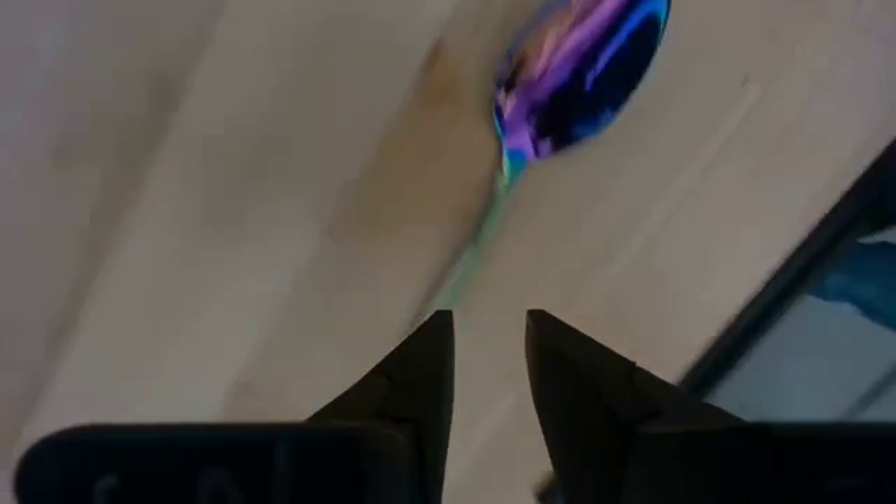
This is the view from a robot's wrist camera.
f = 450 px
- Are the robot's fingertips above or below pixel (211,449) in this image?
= above
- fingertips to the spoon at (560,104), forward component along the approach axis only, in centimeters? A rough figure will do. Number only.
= 3
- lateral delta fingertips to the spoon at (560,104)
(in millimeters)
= 19 to the right
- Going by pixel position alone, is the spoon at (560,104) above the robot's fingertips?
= yes
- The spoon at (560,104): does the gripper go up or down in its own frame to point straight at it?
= up
